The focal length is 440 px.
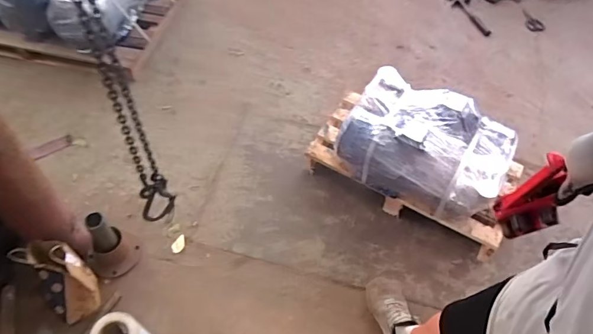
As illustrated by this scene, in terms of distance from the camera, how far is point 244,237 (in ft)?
5.315

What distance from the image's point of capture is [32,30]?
2.184 metres

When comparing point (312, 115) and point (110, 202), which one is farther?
point (312, 115)

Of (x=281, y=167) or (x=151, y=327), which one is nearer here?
(x=151, y=327)

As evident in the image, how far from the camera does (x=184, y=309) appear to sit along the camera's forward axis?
1.454m

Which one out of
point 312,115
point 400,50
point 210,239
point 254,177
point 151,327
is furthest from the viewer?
point 400,50

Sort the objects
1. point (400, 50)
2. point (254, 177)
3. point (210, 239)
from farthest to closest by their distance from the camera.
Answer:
point (400, 50)
point (254, 177)
point (210, 239)

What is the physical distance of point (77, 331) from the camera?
4.545 feet

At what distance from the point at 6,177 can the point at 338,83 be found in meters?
1.492

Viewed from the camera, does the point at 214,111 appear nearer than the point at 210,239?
No

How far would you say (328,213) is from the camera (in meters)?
1.704

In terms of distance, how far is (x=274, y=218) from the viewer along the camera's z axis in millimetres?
1673

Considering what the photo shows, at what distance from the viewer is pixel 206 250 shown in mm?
1584

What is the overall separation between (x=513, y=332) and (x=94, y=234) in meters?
1.302

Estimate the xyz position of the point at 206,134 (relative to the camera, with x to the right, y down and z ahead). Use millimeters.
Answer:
(-399, -146, 1962)

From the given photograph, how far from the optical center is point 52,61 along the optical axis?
2.244 meters

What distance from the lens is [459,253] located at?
1632 mm

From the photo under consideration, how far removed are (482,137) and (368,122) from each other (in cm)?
39.1

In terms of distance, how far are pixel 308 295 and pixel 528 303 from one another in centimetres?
100.6

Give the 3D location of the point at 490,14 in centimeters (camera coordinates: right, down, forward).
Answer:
(114.7, -89.9, 260.1)

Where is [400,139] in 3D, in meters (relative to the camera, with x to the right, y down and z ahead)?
(0.344, -0.091, 1.450)

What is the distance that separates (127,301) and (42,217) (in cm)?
39.2

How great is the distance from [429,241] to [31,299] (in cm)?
138.0
